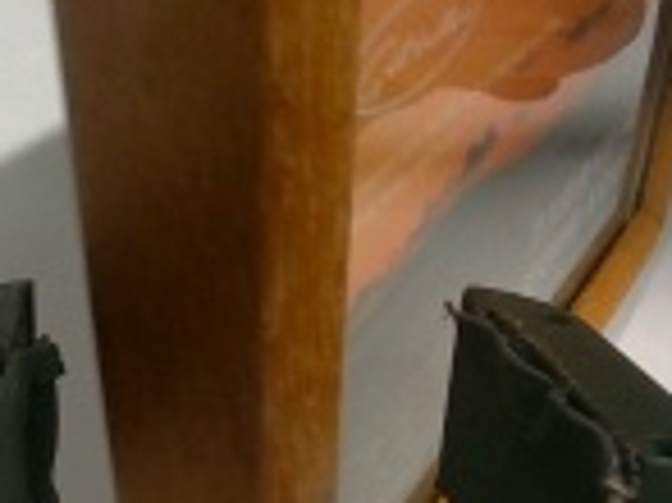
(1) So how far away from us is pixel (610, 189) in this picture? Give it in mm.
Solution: Approximately 199 millimeters.
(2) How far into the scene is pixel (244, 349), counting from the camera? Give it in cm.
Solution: Approximately 8.2 centimeters.
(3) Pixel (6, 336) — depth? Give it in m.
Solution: Approximately 0.088 meters.
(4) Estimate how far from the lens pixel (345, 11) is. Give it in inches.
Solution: Approximately 2.7 inches.
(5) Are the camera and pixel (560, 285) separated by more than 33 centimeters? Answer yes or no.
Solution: No.
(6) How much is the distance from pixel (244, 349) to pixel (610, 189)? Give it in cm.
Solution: Approximately 13.2 centimeters.
